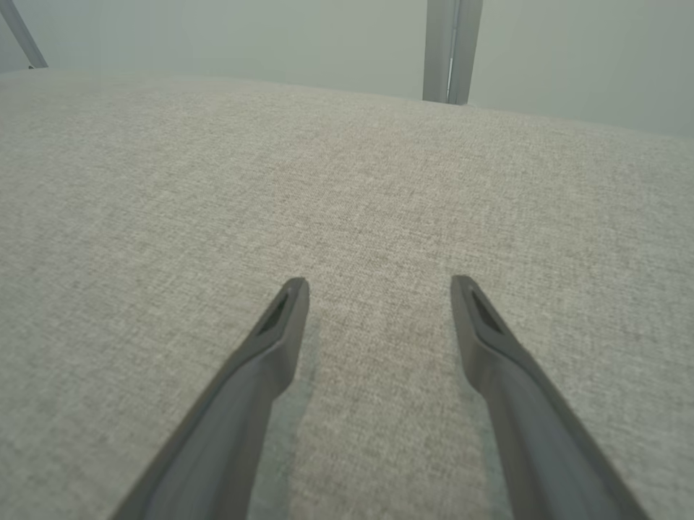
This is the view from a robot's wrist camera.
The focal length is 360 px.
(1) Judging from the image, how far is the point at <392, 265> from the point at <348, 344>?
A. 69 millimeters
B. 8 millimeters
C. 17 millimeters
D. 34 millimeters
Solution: D
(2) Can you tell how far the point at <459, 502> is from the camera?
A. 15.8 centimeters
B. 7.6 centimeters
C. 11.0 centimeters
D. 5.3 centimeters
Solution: B
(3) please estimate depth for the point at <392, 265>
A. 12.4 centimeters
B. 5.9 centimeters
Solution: A
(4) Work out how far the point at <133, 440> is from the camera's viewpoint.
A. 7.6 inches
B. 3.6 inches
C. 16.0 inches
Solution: B
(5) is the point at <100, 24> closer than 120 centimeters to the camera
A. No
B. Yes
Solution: B
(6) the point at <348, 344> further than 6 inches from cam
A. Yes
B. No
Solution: B
